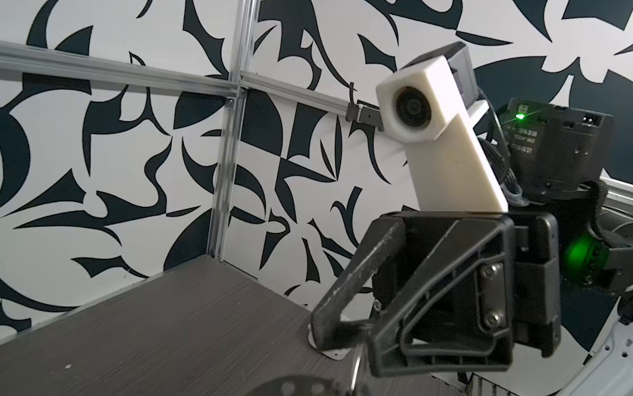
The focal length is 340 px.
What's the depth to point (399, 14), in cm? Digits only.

68.9

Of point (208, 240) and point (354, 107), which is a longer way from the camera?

point (208, 240)

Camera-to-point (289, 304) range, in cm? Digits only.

81.9

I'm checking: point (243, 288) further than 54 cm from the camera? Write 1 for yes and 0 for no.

1

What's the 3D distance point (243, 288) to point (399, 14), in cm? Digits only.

66.8

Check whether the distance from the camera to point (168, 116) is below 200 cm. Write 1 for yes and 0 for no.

1

